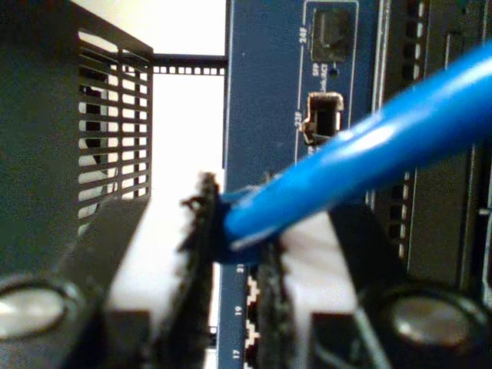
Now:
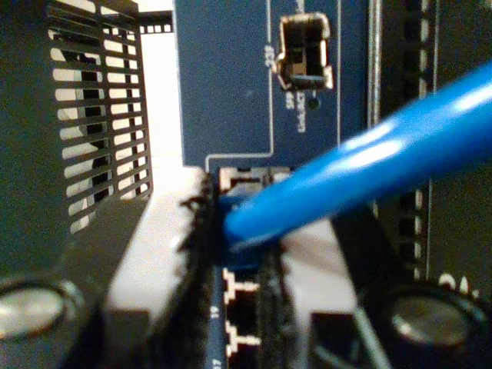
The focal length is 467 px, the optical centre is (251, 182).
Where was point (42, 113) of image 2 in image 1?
[66, 140]
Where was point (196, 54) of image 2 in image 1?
[243, 113]
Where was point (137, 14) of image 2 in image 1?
[152, 57]
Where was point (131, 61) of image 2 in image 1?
[141, 99]
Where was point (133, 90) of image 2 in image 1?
[141, 125]
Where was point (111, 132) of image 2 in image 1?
[120, 162]
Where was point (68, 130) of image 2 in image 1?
[84, 157]
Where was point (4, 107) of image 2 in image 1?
[36, 132]
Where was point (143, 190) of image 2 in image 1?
hidden
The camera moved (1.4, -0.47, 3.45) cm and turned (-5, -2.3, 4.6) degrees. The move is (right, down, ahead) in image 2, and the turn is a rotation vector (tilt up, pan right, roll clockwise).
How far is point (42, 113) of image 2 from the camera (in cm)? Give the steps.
Same point in image 1: (66, 140)
Lens distortion: small
Corrected for the turn = (66, 140) rotated by (5, 2.3, -4.6) degrees = (81, 114)
Disparity in x = 81 - 42 = 39 px
Pixels from centre = 81 - 251 = -170 px
Depth = (focal length * move right - pixels from centre * move ahead) / disparity = (467 * 1.4 - (-170) * 3.45) / 39 = (653.8 - (-586.5)) / 39 = 1240.3 / 39 = 31.8 cm
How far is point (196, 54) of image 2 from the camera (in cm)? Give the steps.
Same point in image 1: (243, 113)
Lens distortion: small
Corrected for the turn = (243, 113) rotated by (5, 2.3, -4.6) degrees = (255, 71)
Disparity in x = 255 - 196 = 59 px
Pixels from centre = 255 - 251 = 4 px
Depth = (focal length * move right - pixels from centre * move ahead) / disparity = (467 * 1.4 - 4 * 3.45) / 59 = (653.8 - 13.8) / 59 = 640 / 59 = 10.8 cm
